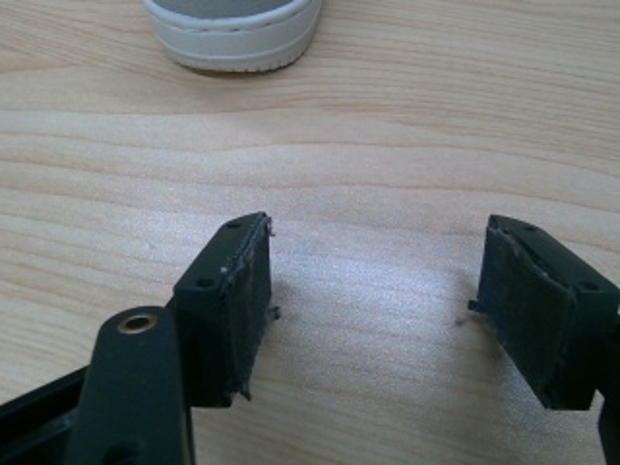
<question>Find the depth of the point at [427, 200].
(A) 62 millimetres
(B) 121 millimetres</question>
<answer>B</answer>
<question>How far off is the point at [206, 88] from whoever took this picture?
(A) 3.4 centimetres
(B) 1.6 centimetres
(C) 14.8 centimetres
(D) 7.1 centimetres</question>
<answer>C</answer>
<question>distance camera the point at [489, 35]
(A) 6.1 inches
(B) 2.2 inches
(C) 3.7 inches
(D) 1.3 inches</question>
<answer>A</answer>
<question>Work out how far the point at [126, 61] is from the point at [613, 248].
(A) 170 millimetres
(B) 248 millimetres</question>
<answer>A</answer>
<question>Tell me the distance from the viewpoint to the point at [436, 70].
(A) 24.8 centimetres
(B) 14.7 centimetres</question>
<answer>B</answer>
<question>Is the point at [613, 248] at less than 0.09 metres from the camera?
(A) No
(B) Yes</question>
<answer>A</answer>
